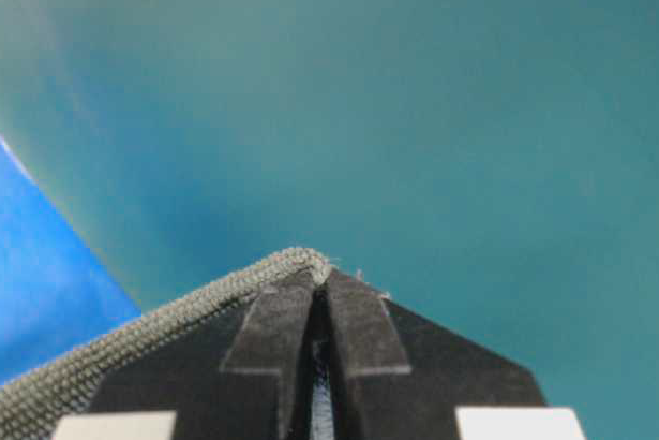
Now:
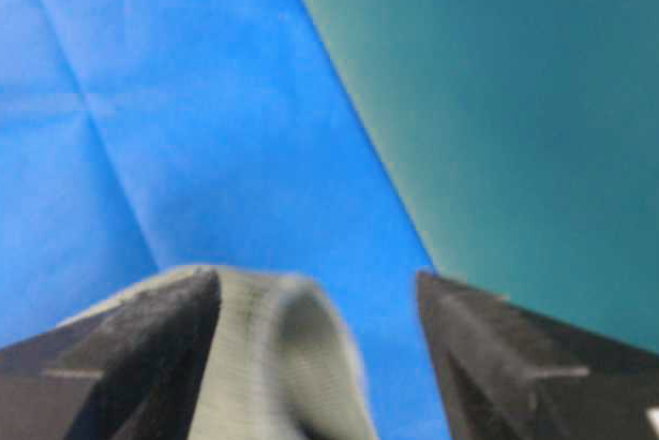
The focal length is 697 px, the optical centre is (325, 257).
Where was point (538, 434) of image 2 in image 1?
on the gripper
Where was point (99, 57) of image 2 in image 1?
out of view
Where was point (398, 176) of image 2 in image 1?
hidden
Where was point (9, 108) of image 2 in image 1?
out of view
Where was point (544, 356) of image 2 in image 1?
on the gripper
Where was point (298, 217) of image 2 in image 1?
hidden
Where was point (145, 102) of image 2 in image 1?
out of view
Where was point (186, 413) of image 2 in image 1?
on the gripper
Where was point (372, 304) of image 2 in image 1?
out of view
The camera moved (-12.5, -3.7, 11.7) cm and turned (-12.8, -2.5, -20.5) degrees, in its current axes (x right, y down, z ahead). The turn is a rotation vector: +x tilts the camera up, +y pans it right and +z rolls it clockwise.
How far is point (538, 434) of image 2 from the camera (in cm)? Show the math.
Match in image 1: it moves with the camera, so can't triangulate
Depth ≈ 9.4 cm
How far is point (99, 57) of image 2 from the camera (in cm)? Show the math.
Match in image 1: out of view, so can't triangulate
Depth ≈ 38.0 cm
